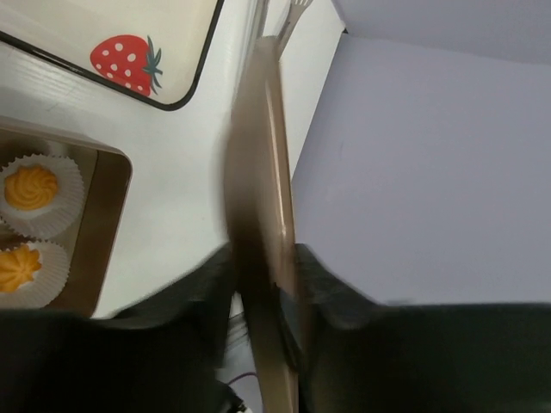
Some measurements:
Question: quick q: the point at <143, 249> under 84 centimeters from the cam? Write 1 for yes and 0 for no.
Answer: 1

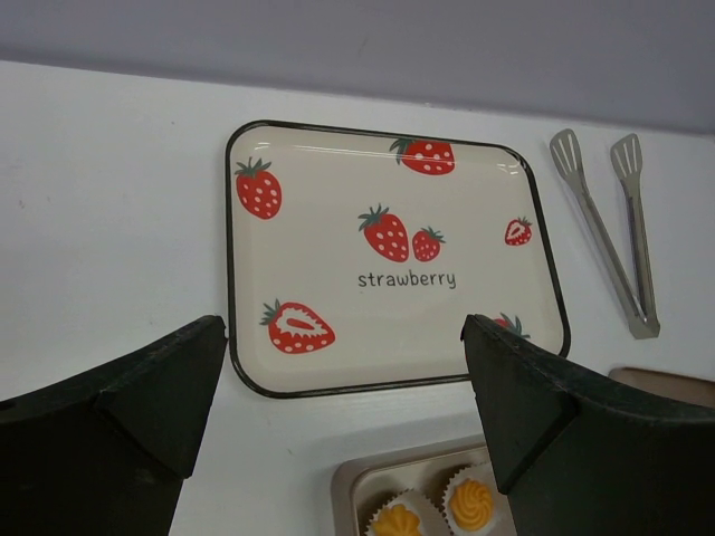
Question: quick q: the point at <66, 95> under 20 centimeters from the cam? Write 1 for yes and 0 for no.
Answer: 0

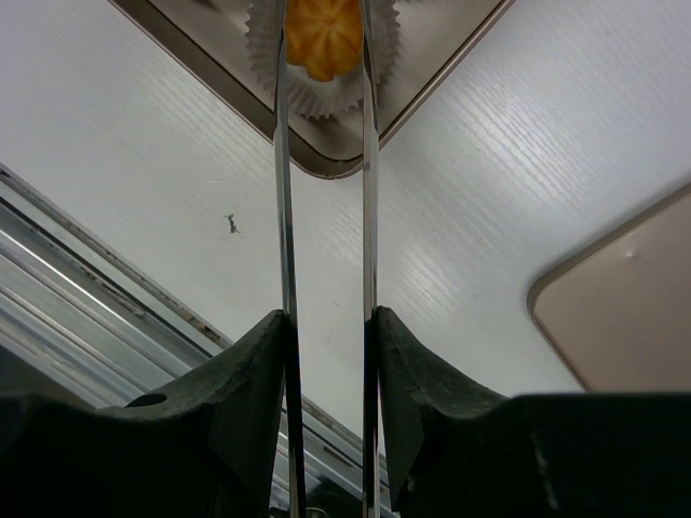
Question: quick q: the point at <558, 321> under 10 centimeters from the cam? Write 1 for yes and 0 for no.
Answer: 0

